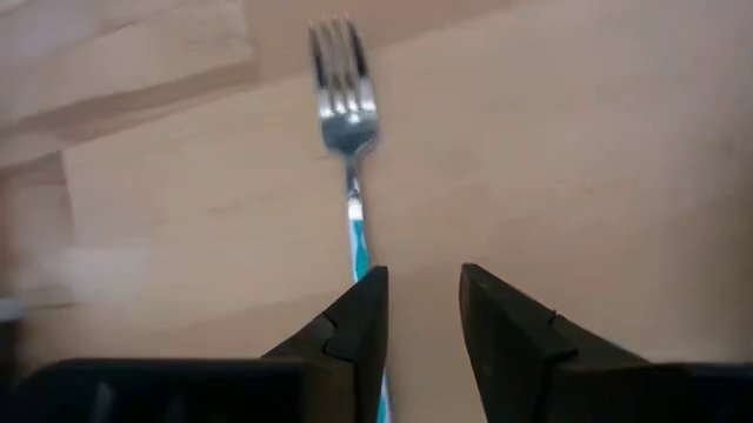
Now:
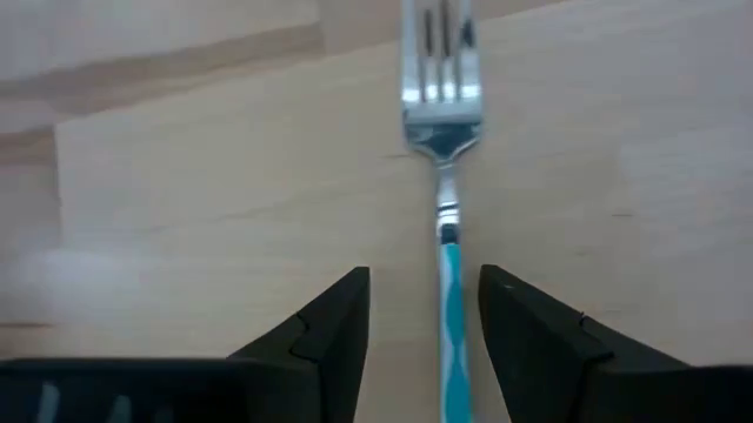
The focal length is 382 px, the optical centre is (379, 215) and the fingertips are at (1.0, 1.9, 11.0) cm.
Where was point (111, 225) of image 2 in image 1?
[113, 226]
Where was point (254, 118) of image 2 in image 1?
[212, 136]
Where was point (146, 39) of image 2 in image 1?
[125, 78]
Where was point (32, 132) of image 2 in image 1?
[39, 159]
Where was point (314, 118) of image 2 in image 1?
[256, 133]
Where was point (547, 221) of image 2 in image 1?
[430, 201]
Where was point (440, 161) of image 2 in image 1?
[348, 159]
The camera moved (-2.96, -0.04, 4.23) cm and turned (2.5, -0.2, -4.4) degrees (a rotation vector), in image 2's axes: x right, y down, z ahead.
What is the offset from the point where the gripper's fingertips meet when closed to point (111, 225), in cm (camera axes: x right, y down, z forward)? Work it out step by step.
In image 1: (113, 226)
Lens distortion: small
With the camera's turn undone = (113, 226) rotated by (-2.5, 0.2, 4.4) degrees = (114, 222)
Shift in x = 114 - 111 = 3 px, too small to triangulate
Estimated depth ≈ 13.6 cm
Right of the camera ≈ -9.7 cm
Down from the camera ≈ 0.3 cm
From the fingertips = (right, down, depth) - fingertips = (-9.7, 0.3, 13.6) - (1.0, 1.9, 11.0) = (-10.7, -1.6, 2.6) cm
Between the fingers? no
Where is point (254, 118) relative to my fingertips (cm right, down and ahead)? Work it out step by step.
In image 1: (212, 136)
Lens distortion: small
With the camera's turn undone = (212, 136) rotated by (-2.5, 0.2, 4.4) degrees = (221, 141)
Shift in x = 221 - 254 = -33 px
Pixels from centre = 221 - 379 = -158 px
Depth = (focal length * move right - pixels from centre * move ahead) / shift = (382 * (-2.96) - (-158) * 4.23) / (-33) = (-1130.72 - (-668.34)) / (-33) = -462.38 / (-33) = 14.0 cm
Right of the camera = (x - centre x) * depth / focal length = (254 - 379) * 14.0 / 382 = -4.6 cm
Down from the camera = (y - centre y) * depth / focal length = (118 - 215) * 14.0 / 382 = -3.6 cm
From the fingertips = (right, down, depth) - fingertips = (-4.6, -3.6, 14.0) - (1.0, 1.9, 11.0) = (-5.6, -5.5, 3.0) cm
Between the fingers? no
